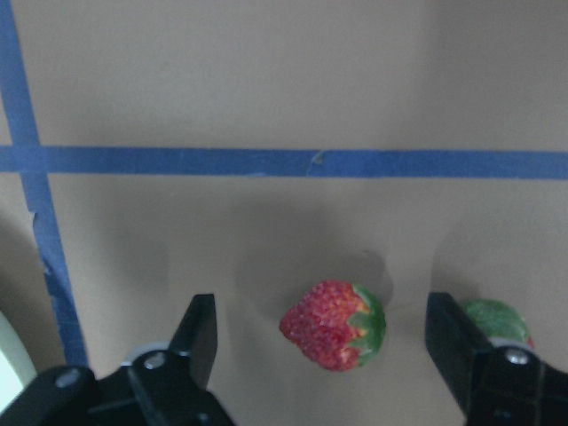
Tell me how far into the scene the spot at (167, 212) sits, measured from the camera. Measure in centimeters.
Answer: 14.9 cm
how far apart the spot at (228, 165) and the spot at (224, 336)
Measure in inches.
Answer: 2.9 in
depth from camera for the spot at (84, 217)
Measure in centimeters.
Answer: 15.0 cm
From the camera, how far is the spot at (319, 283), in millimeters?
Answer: 159 mm
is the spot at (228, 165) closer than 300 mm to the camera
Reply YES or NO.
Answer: YES
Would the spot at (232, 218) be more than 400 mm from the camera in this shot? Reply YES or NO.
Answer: NO
